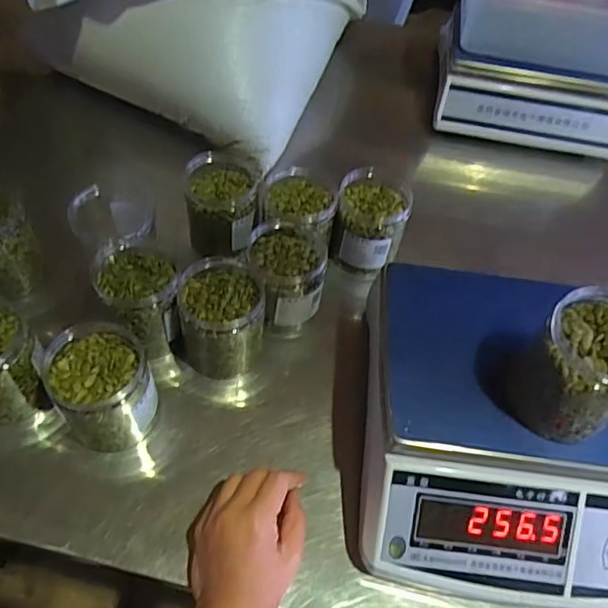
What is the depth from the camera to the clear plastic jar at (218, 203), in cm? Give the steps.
Edges: (222, 152), (222, 256)
Actual size across the line of sight ≈ 12.4 cm
Apparent size = 256 - 152 = 104 px
Focal length ≈ 540 px
Depth = focal length * actual size / apparent size = 540 * 12.4 / 104 = 64.4 cm
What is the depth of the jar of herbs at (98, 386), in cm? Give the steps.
Edges: (98, 321), (98, 452)
Actual size across the line of sight ≈ 12.2 cm
Apparent size = 452 - 321 = 131 px
Depth = focal length * actual size / apparent size = 540 * 12.2 / 131 = 50.3 cm
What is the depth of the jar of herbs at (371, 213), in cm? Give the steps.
Edges: (371, 166), (371, 272)
Actual size across the line of sight ≈ 12.8 cm
Apparent size = 272 - 166 = 106 px
Depth = focal length * actual size / apparent size = 540 * 12.8 / 106 = 65.2 cm
